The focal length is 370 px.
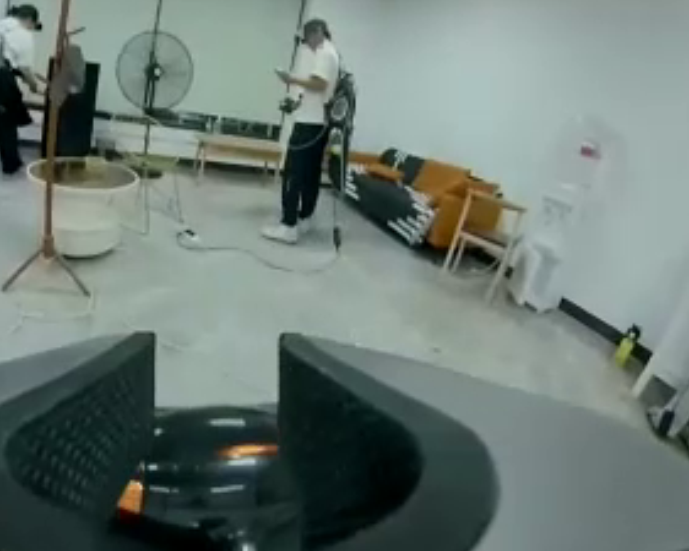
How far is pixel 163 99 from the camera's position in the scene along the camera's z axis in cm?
297.5

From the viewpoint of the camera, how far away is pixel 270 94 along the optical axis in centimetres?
402.3

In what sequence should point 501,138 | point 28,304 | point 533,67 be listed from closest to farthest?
point 28,304 < point 533,67 < point 501,138

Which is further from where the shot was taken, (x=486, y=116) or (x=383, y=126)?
(x=383, y=126)

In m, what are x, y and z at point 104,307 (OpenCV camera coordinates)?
(-1.033, 0.198, 1.452)

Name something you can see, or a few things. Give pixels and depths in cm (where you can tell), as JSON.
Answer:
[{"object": "black hair dryer", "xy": [212, 454]}, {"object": "coat stand", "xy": [57, 89], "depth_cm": 103.0}]

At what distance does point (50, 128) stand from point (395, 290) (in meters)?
2.137

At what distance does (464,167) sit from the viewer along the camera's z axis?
11.383 feet

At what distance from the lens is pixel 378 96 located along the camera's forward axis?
4267mm

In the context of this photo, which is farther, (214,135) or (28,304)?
(214,135)

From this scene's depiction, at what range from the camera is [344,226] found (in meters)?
3.289

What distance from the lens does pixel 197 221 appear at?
252.4 centimetres

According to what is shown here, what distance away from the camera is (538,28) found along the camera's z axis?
8.584 feet

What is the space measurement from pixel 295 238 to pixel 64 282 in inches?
63.54

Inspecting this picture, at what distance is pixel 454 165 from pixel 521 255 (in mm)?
1241

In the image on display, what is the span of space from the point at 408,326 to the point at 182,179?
2463 mm

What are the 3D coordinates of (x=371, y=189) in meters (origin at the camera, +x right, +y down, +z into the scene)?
(0.273, -0.792, 3.545)

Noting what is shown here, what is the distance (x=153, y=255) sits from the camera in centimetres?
194.5
